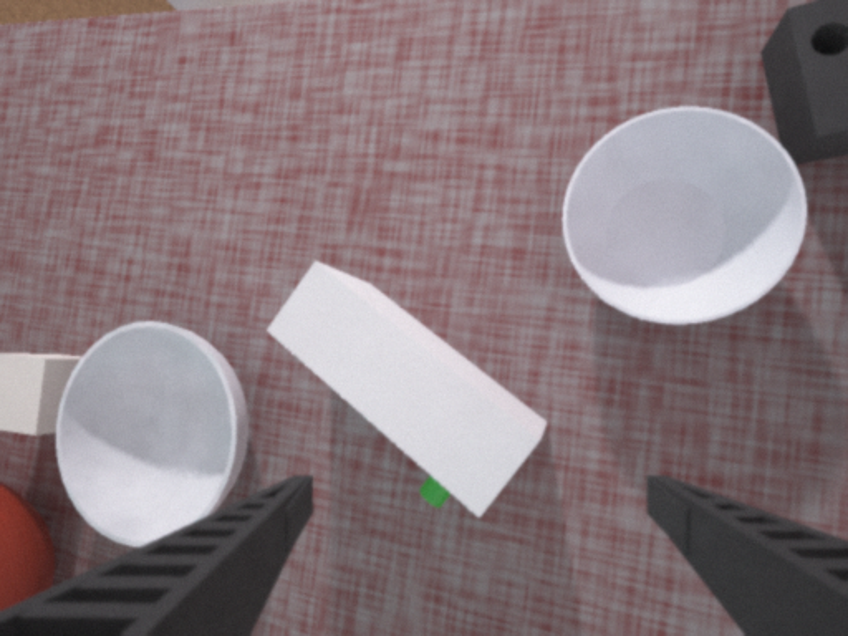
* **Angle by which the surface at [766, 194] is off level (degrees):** 59
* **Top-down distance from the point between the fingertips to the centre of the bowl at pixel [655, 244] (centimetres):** 13
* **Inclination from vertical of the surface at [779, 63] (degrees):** 0
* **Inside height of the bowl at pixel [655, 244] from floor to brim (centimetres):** 3
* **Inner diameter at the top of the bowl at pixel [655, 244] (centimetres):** 9
